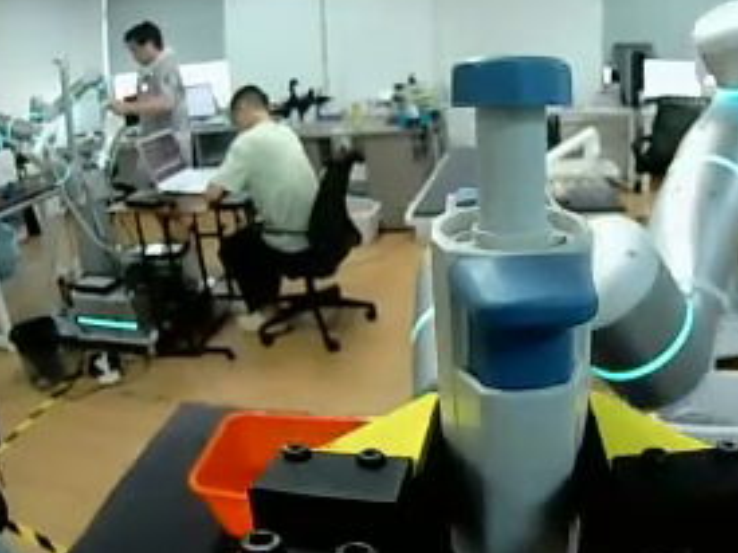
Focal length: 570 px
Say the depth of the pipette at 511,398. about 7.8 cm
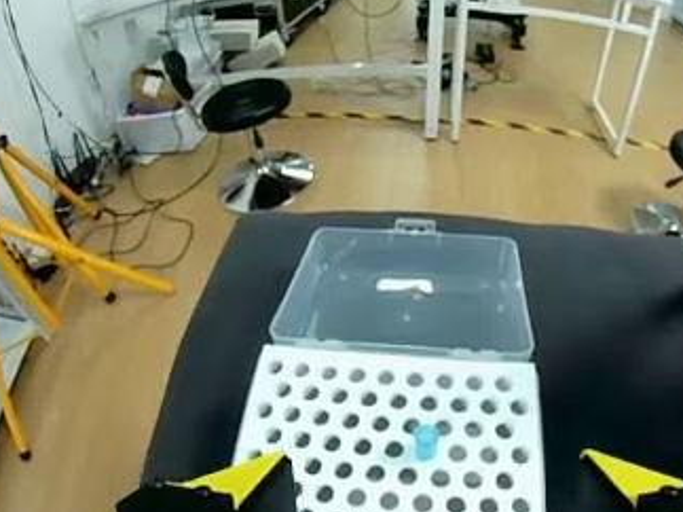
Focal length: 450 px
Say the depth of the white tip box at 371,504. about 15.4 cm
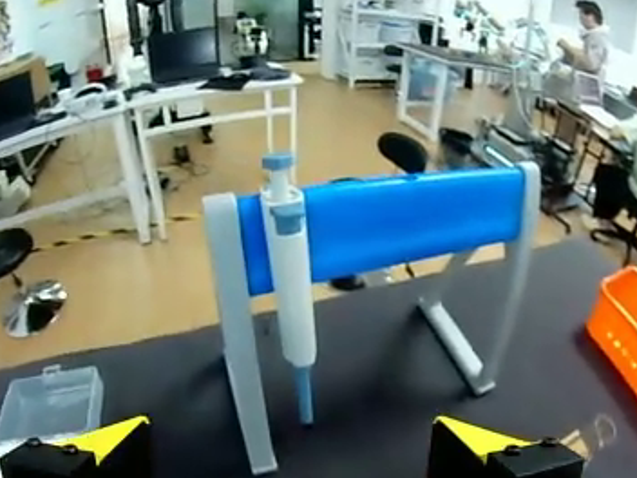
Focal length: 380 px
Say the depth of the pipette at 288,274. about 23.7 cm
